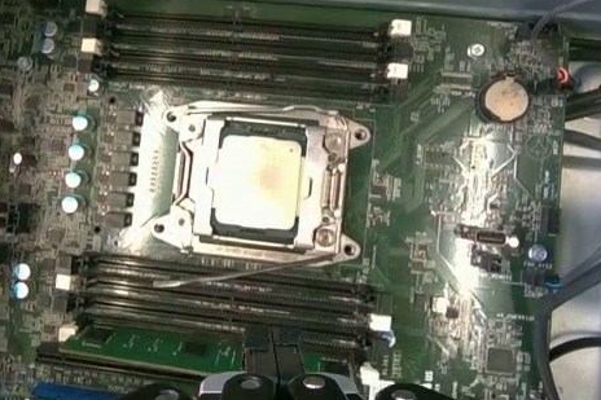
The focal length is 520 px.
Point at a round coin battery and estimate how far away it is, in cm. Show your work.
Pixel: (503, 99)
Edge pixels: (486, 118), (521, 83)
Apparent size = sqrt((521 - 486)^2 + (118 - 83)^2) = 49 px
Real size: about 2.3 cm
Distance = focal length * real size / apparent size = 520 * 2.3 / 49 = 24.4 cm
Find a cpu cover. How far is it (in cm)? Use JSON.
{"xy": [333, 175], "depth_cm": 24.6}
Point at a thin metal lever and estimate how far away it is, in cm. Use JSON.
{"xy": [216, 276], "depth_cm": 25.1}
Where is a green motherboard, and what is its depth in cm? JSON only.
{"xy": [450, 172], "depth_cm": 24.7}
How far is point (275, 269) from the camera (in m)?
0.249
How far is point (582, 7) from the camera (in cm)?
23.0
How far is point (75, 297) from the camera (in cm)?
25.0
